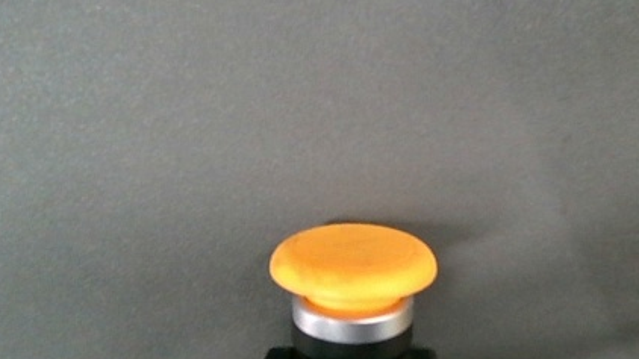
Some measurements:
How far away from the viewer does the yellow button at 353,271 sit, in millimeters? Roughly 131 millimeters from the viewpoint.
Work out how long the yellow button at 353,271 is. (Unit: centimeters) Roughly 3.9 centimeters.
